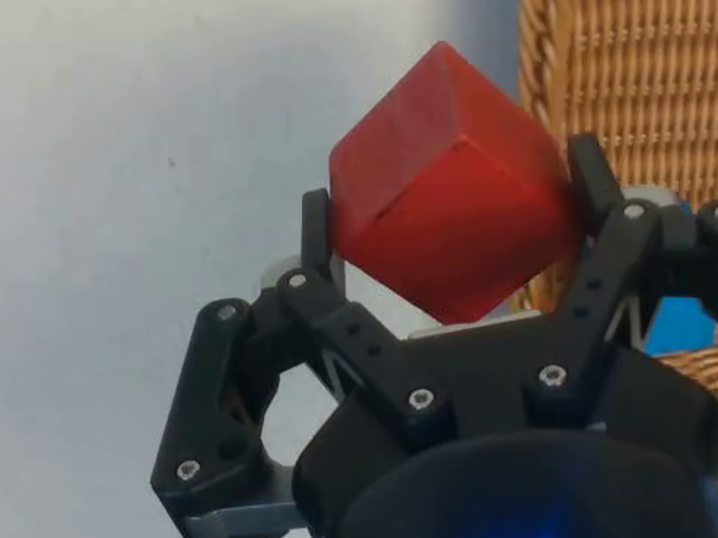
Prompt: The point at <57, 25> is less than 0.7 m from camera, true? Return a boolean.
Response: true

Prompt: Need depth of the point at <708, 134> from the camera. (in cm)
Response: 40.4 cm

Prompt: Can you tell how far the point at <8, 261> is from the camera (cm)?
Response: 43.9 cm

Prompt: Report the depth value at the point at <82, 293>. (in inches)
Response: 17.9 in

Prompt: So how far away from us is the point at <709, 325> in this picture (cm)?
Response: 40.3 cm

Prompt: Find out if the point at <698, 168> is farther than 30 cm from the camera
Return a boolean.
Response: true

